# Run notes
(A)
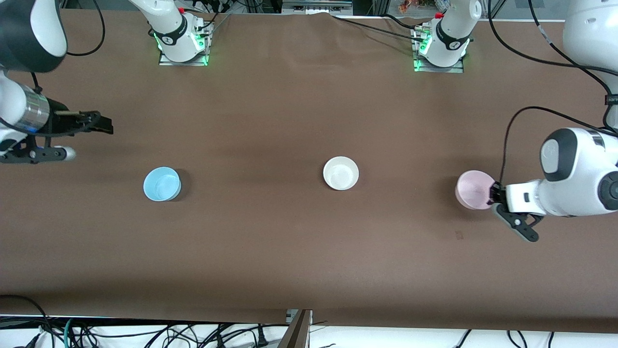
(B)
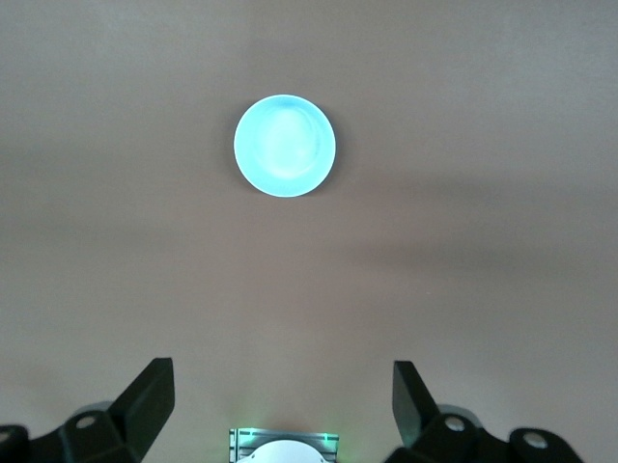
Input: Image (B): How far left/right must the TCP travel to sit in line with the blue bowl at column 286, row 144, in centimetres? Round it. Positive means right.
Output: -2
